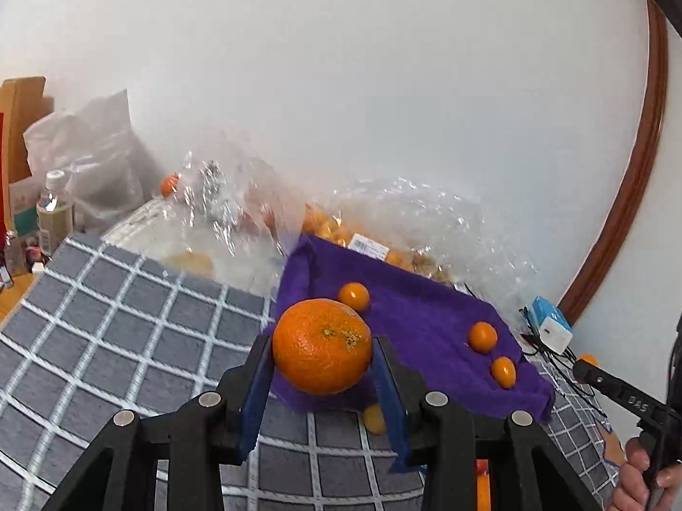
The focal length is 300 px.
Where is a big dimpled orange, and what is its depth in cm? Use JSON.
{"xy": [321, 346], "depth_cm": 10.4}
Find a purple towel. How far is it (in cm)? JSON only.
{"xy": [427, 333], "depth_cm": 34.2}
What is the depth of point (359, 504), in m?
0.144
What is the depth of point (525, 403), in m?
0.247
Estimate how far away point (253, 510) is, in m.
0.119
